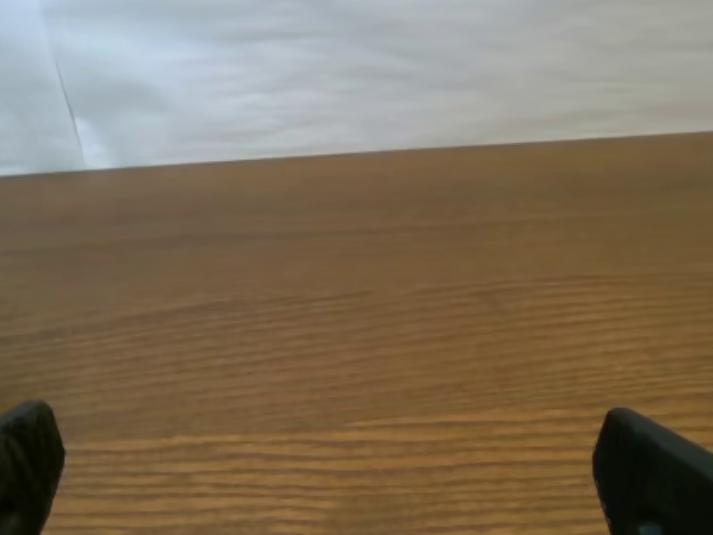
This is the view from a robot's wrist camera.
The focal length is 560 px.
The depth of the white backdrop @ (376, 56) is 58 cm.
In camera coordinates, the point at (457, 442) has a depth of 30 cm.
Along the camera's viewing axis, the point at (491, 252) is 46 cm out.
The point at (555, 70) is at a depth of 61 cm.
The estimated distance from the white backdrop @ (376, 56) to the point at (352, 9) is 5 cm.
